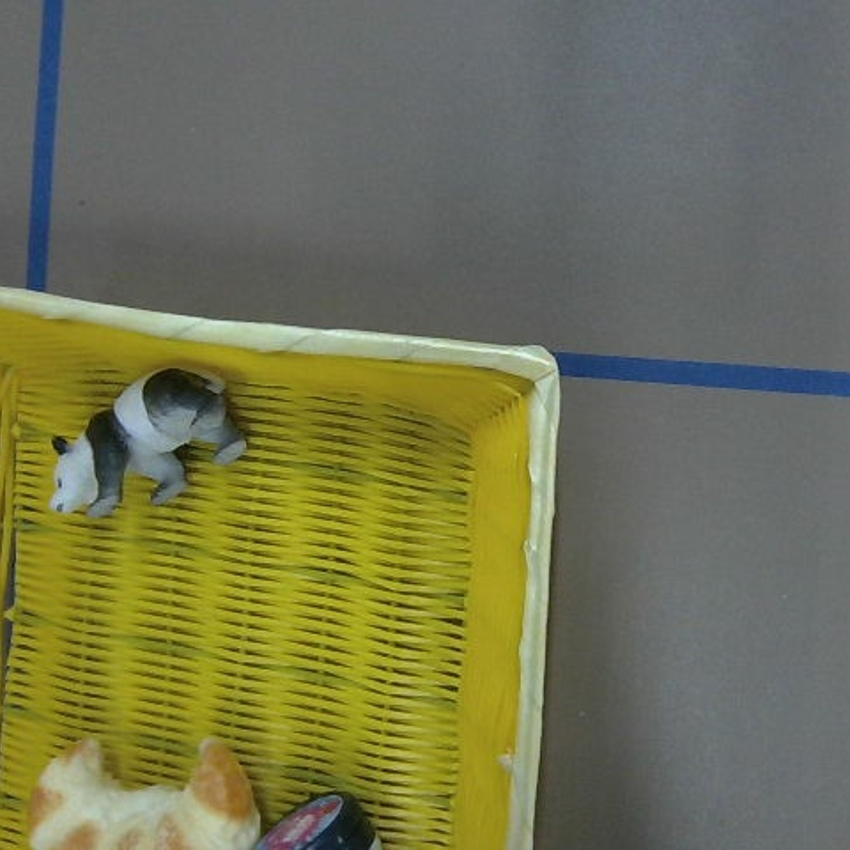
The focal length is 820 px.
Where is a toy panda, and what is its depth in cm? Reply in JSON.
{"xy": [142, 438], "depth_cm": 33.5}
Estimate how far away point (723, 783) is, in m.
0.348
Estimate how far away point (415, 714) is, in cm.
35.2
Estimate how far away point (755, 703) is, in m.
0.346
